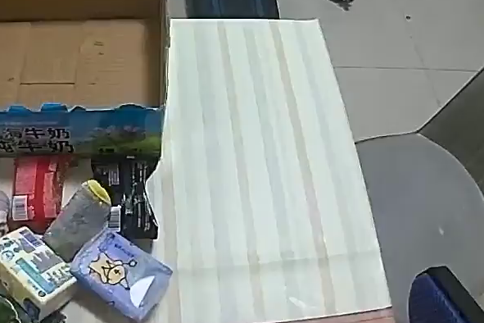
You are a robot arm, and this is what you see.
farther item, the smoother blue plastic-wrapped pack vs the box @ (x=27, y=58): the box
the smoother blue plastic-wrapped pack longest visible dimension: 9.7 cm
